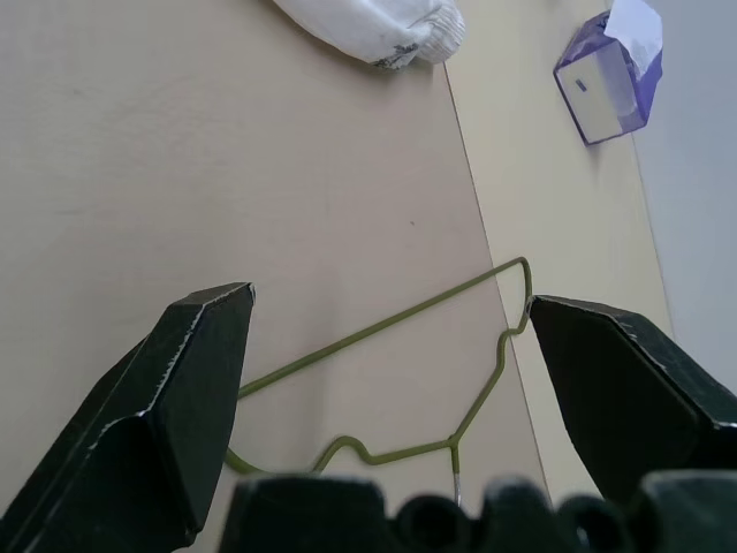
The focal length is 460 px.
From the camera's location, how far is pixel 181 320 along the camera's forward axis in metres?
0.071

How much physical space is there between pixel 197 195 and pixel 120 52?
0.182 ft

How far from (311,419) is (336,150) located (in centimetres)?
12.9

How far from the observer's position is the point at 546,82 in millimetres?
439

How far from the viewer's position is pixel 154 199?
0.159 meters

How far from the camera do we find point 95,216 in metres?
0.144

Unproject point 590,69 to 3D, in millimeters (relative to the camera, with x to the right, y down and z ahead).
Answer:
(216, -198, 436)

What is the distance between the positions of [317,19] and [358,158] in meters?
0.069

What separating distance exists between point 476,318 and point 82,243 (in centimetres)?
22.3

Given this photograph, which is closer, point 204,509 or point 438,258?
point 204,509

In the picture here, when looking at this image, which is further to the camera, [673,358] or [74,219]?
[74,219]

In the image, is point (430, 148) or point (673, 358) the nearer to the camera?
point (673, 358)

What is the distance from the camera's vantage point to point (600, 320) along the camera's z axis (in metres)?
0.075

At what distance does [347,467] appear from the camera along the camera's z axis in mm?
198

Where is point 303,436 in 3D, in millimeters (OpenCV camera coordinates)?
(-25, 65, 185)

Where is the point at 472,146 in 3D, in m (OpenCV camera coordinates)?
(0.077, -0.092, 0.327)

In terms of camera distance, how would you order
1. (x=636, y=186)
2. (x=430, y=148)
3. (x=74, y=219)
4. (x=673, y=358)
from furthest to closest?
1. (x=636, y=186)
2. (x=430, y=148)
3. (x=74, y=219)
4. (x=673, y=358)

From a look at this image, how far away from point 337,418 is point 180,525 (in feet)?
0.442

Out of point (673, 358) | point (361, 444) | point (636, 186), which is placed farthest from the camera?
point (636, 186)

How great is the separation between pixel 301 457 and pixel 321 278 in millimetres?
76

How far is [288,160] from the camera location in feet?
0.672

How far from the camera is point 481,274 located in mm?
308

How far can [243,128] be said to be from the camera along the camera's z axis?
0.627 feet
